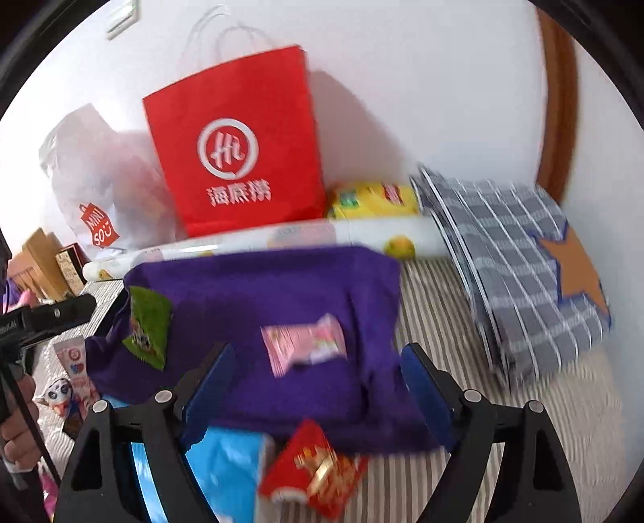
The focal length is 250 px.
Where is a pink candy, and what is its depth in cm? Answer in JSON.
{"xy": [304, 342], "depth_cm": 19.7}
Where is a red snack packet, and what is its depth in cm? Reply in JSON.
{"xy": [314, 471], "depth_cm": 10.7}
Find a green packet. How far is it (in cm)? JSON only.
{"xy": [147, 326], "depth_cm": 21.0}
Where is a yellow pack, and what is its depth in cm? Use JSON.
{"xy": [374, 197], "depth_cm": 34.7}
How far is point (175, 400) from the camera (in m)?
0.065
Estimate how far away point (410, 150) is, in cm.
35.3
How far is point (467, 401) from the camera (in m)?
0.064
